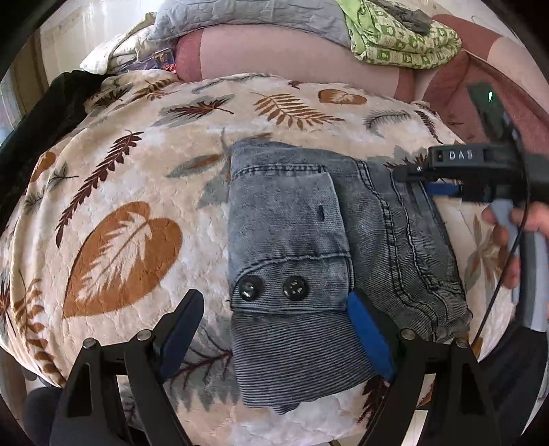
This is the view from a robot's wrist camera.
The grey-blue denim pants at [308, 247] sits 4.8 in from the camera.
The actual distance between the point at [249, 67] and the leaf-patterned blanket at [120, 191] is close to 20.0 in.
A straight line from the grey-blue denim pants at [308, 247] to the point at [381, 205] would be 3.0 in long.
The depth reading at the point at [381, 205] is 5.8 in.
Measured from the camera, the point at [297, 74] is 18.8 in away.
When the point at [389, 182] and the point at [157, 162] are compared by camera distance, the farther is the point at [157, 162].
